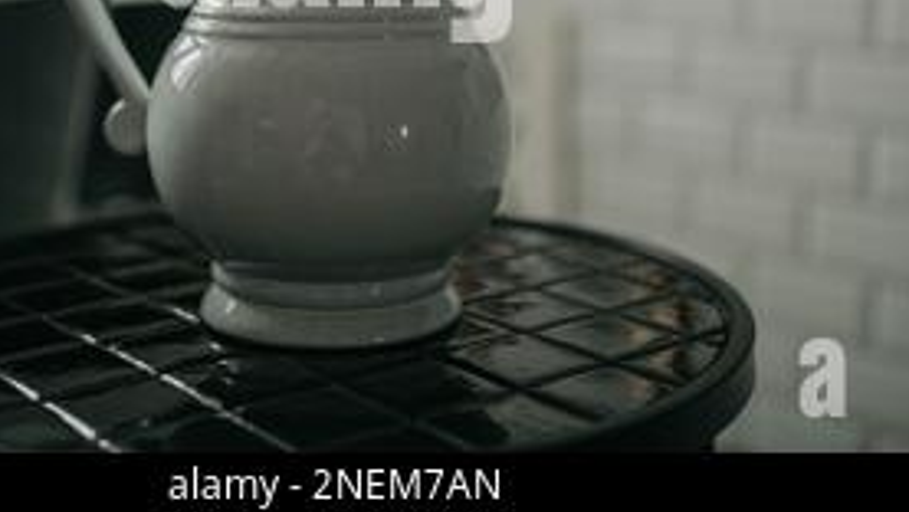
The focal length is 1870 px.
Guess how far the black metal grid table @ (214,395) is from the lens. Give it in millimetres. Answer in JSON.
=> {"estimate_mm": 698}
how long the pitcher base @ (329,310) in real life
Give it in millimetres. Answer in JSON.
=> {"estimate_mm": 103}
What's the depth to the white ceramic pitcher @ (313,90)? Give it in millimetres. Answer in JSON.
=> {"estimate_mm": 708}
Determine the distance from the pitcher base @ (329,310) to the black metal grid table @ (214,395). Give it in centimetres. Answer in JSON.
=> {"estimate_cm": 6.3}
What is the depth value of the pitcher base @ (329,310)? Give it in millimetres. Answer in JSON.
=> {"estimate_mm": 737}
